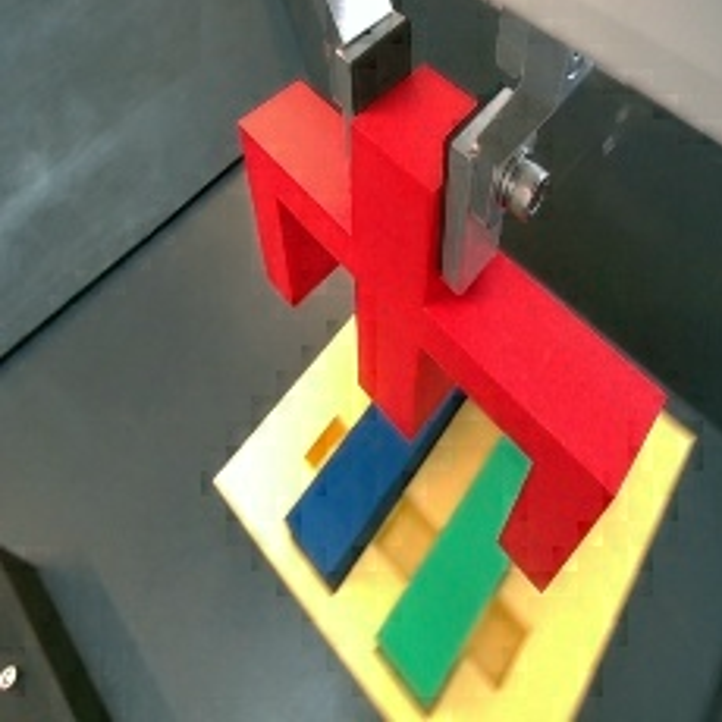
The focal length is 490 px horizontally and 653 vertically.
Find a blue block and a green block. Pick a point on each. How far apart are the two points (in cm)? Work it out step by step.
Blue block: pixel (378, 463), depth ~ 29.8 cm
Green block: pixel (456, 582), depth ~ 26.8 cm
Offset in the image plane ~ 6.1 cm
Depth offset = 29.8 - 26.8 = 3.0 cm
Straight-line distance = sqrt(offset in the image plane**2 + depth offset**2) = sqrt(6.1**2 + 3.0**2) = 6.8 cm
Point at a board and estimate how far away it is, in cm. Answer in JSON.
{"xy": [613, 550], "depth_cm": 29.9}
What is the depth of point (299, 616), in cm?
33.5
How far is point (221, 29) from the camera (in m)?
0.515
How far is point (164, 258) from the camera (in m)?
0.472
